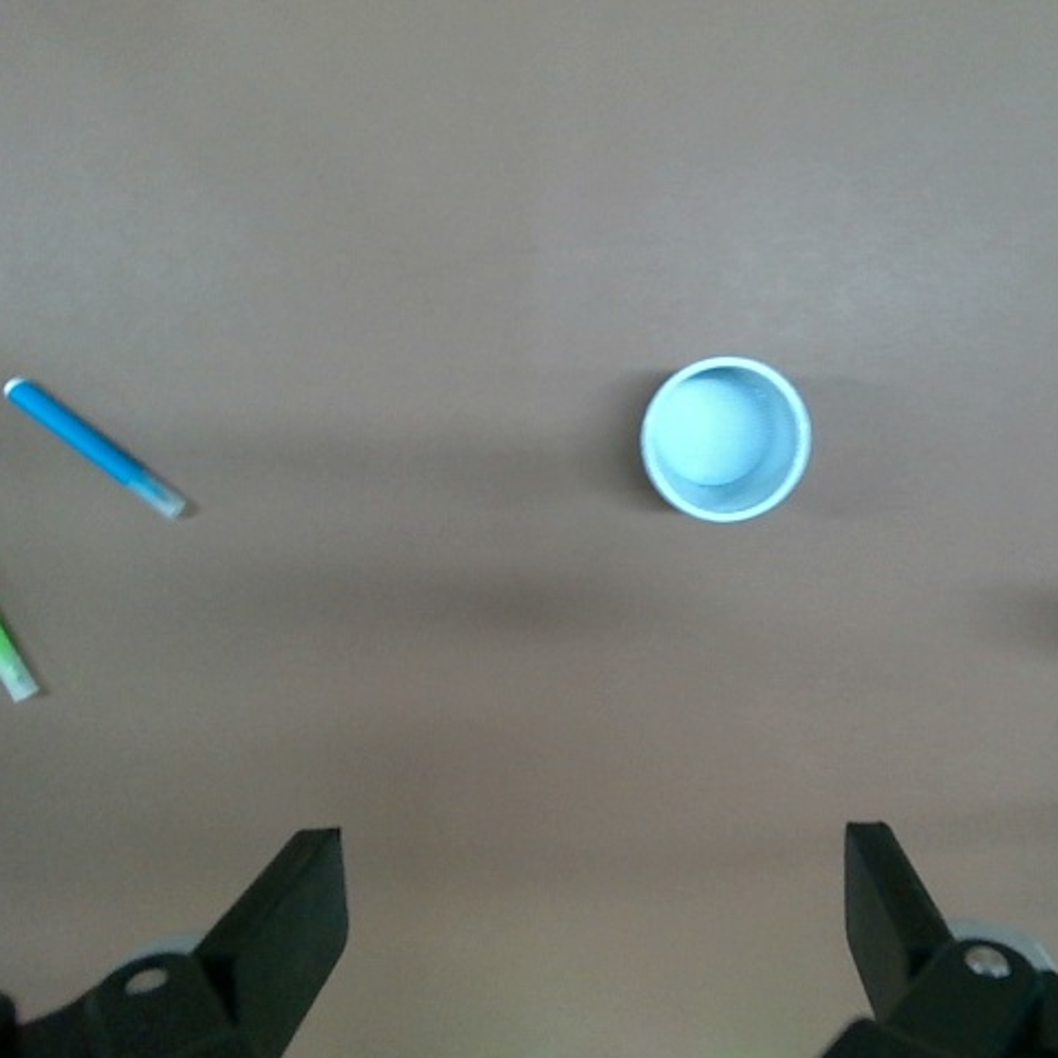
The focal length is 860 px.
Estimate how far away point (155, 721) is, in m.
0.609
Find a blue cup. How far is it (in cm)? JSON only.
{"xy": [726, 430], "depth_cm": 55.3}
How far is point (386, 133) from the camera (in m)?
0.522
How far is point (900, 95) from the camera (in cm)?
51.1
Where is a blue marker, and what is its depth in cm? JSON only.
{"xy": [20, 391], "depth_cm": 54.7}
